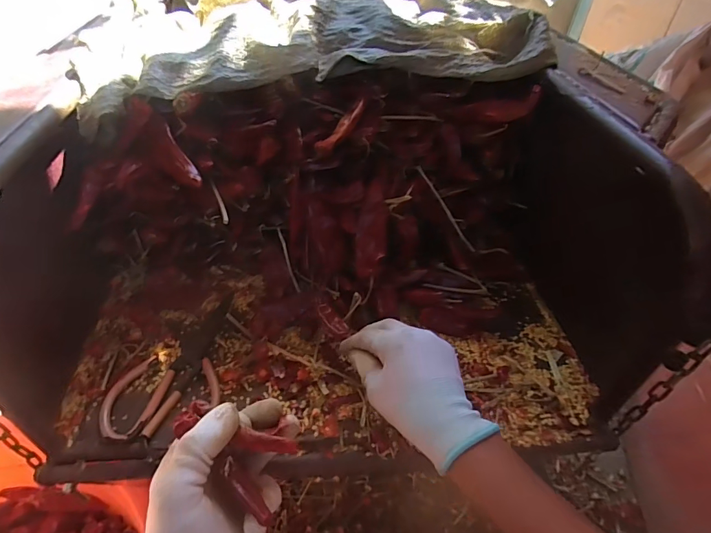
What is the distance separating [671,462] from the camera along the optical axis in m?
0.724

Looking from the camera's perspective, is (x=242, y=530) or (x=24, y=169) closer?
(x=242, y=530)

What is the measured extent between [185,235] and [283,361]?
0.705ft

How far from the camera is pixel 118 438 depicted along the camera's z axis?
0.375m

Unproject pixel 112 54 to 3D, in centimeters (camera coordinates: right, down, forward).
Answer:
(-28.2, -24.7, 47.3)

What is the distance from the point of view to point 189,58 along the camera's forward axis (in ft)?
1.473

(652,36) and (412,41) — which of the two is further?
(652,36)

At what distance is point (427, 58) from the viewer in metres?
0.475

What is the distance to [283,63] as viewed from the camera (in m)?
0.430

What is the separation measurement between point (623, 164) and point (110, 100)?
0.470 m

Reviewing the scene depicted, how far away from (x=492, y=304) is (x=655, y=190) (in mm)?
220

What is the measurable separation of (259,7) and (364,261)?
0.348m

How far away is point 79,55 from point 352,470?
2.413 ft

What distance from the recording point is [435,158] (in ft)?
1.745

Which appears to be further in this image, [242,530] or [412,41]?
[412,41]

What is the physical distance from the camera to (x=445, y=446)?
31.7 cm

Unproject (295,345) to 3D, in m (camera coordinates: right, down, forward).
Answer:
(-0.067, 0.088, 0.463)

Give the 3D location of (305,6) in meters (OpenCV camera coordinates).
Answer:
(-0.059, -0.300, 0.484)

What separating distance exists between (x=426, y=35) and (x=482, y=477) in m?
0.453

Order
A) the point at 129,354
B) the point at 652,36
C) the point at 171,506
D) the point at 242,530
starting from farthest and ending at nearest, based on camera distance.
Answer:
1. the point at 652,36
2. the point at 129,354
3. the point at 242,530
4. the point at 171,506

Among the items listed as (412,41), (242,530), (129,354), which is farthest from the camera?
(412,41)

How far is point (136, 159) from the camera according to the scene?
0.439 m

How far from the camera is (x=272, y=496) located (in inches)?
10.60
